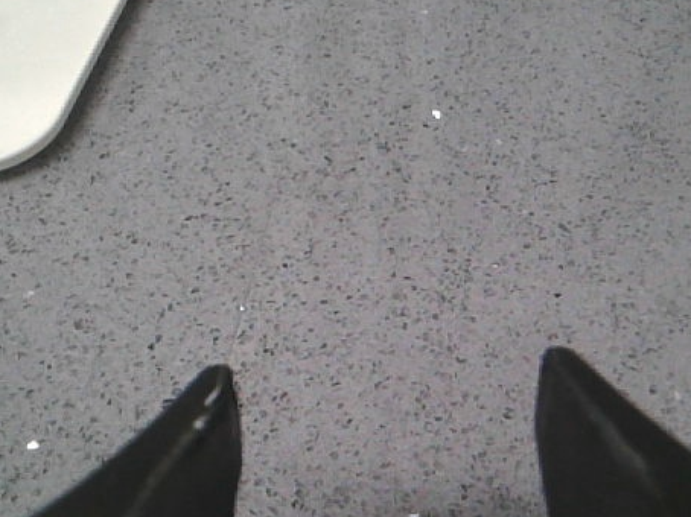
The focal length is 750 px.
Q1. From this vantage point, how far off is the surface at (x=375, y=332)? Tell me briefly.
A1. The camera is 28.2 cm from the surface at (x=375, y=332).

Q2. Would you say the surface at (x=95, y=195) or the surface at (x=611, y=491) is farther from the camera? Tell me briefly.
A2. The surface at (x=95, y=195) sits farther back.

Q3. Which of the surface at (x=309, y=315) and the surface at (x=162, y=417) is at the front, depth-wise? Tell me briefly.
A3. The closer one is the surface at (x=162, y=417).

